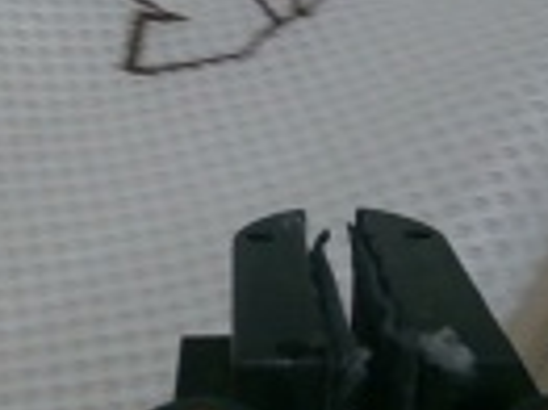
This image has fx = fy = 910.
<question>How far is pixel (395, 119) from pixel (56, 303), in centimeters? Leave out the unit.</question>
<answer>7.4</answer>
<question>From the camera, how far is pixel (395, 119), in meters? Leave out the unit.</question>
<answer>0.180</answer>
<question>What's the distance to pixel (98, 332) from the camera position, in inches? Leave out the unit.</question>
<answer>6.0</answer>
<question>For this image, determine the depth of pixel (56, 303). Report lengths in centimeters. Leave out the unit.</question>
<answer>15.5</answer>
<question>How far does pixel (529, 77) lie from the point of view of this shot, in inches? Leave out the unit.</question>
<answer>7.3</answer>
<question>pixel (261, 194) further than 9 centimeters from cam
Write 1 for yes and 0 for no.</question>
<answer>1</answer>
